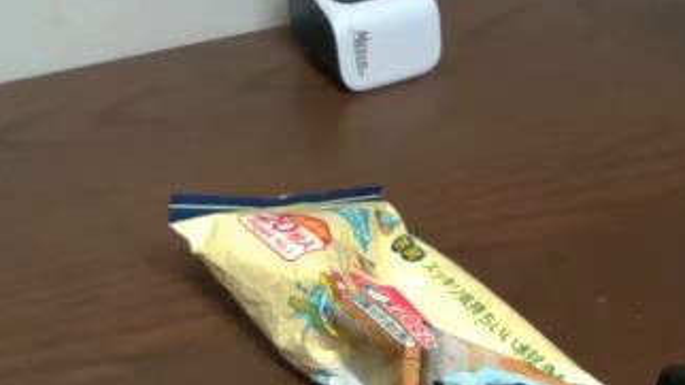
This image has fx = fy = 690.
What distance is pixel (411, 205) from the camera at (inches)? Number only. Answer: 15.9
Of pixel (535, 235) and pixel (666, 92), which is a longer way from the camera? Answer: pixel (666, 92)
In this picture, how far from the camera is pixel (190, 324) (inches)? Number only. Answer: 13.0
